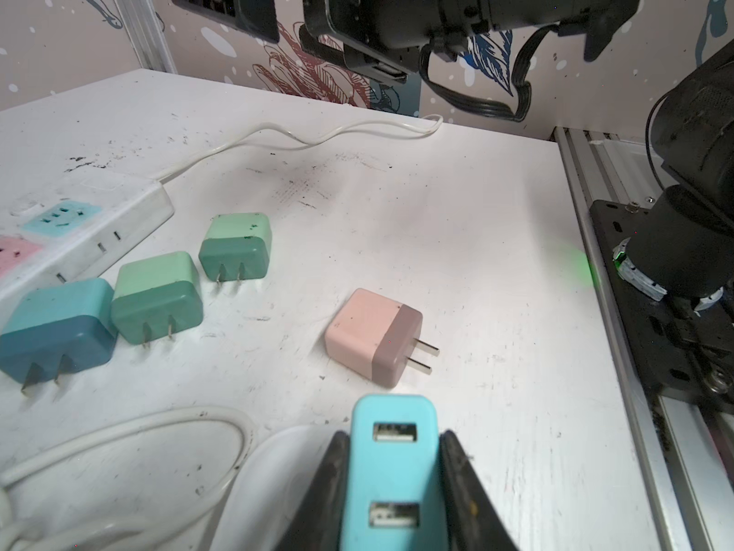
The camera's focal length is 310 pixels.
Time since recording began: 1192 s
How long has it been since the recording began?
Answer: 1192 s
What depth does the camera see the worktop at (479, 239) at?
Answer: 27.0 centimetres
Tell me the distance from the camera to the point at (278, 463).
Answer: 14.8 centimetres
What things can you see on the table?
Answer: Plug adapters, a power strip and white cables
Estimate, in the real 3D scene, the distance from the worktop at (479, 239) to the spot at pixel (263, 470).
Answer: 22.3 centimetres
Camera-to-light-blue plug at (390, 481) range?
Answer: 7.9 centimetres
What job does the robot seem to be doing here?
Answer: Picking up and moving chargers
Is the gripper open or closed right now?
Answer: It is closed around an object.
